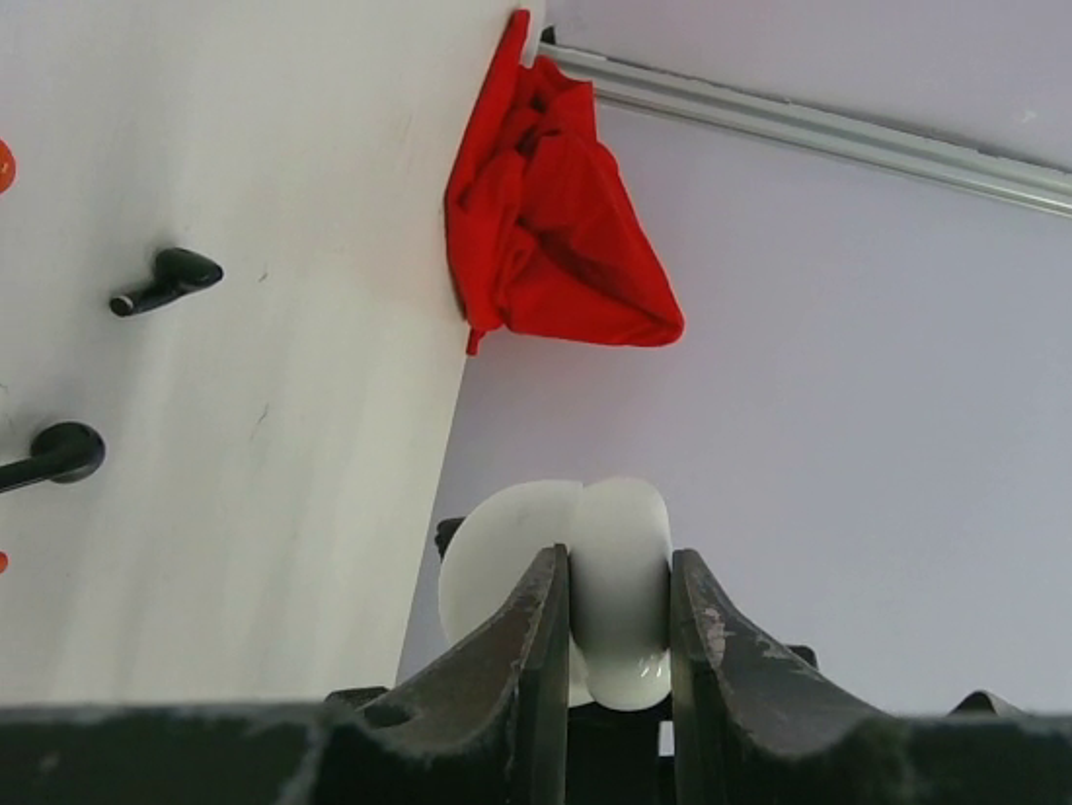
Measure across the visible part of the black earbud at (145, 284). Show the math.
Actual span: about 2.9 cm
Edge pixels: (111, 299), (208, 259)
Span in the image = sqrt((208 - 111)^2 + (299 - 259)^2) = 105 px
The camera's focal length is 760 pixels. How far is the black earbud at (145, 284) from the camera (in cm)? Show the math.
Distance from the camera = focal length * actual span / span in the image = 760 * 2.9 / 105 = 21.0 cm
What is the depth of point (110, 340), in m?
0.203
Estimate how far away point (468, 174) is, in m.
0.503
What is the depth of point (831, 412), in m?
0.745
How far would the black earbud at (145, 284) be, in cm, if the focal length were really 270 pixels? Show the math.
Distance from the camera = focal length * actual span / span in the image = 270 * 2.9 / 105 = 7.5 cm
